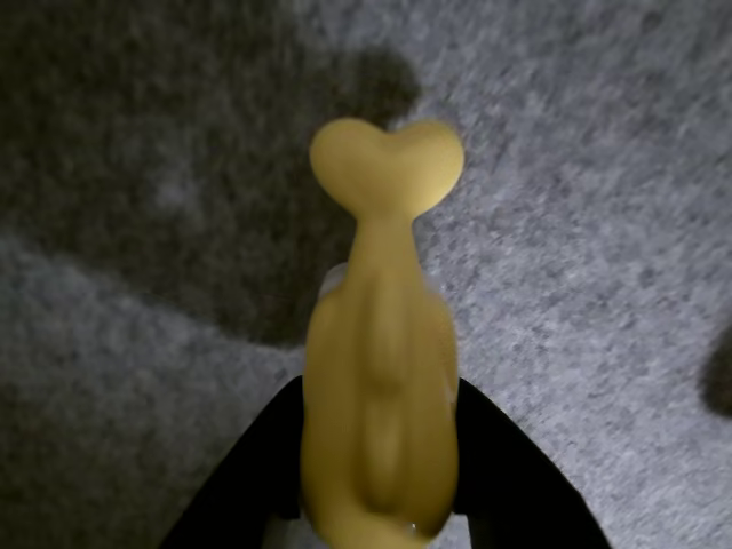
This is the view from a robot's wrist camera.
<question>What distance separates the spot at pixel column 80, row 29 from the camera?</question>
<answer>114 millimeters</answer>
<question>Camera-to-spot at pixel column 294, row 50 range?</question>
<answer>117 millimeters</answer>
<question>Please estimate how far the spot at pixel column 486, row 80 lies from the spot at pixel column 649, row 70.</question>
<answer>50 millimeters</answer>
